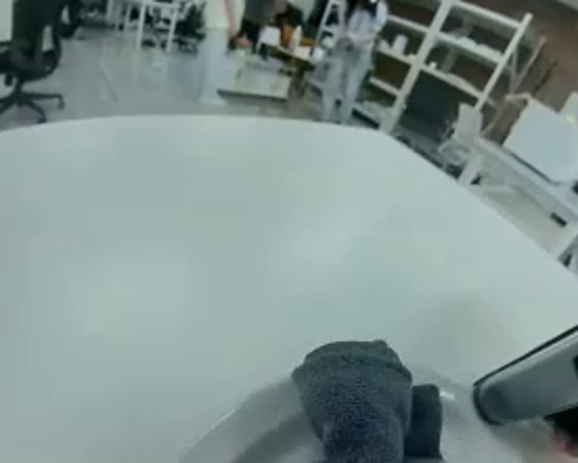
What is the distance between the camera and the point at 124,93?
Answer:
Maybe 306.3 cm.
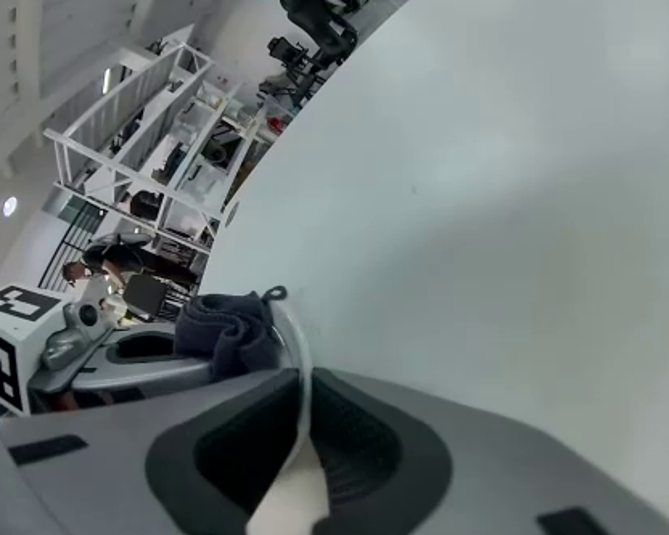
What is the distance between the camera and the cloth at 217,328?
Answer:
Maybe 15.1 cm.
